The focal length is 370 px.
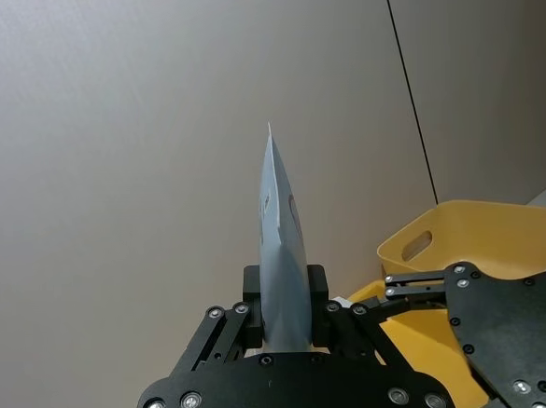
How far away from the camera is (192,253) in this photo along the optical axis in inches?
18.11

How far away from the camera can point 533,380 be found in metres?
0.154

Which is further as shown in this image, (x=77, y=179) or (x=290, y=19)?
(x=290, y=19)

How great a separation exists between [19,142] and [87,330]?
0.217m

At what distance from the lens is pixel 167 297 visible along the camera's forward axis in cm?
45.2

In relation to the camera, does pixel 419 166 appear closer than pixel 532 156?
Yes

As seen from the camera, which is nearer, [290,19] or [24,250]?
[24,250]

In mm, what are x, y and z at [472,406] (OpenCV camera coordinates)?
(232, 236, 419)

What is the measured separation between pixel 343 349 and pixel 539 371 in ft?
0.290

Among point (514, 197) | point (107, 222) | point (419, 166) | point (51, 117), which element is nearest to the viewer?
point (51, 117)

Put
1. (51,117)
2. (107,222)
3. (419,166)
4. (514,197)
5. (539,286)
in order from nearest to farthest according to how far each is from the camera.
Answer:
(539,286) < (51,117) < (107,222) < (419,166) < (514,197)

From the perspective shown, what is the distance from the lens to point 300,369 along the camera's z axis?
0.123 m

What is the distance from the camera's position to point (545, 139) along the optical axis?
2.564 ft

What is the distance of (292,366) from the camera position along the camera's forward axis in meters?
0.124

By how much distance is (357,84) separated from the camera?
0.540 meters

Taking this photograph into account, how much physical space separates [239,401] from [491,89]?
75.2 centimetres

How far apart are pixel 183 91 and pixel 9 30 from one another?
17.1 cm

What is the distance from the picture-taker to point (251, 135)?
475 mm

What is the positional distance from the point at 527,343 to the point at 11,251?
435mm

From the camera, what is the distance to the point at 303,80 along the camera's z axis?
49.9 centimetres

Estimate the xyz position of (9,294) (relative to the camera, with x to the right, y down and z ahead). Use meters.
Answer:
(-0.273, 0.094, 0.374)

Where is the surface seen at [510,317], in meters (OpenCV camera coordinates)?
(0.115, 0.055, 0.176)

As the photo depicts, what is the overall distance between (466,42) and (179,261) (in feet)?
1.956
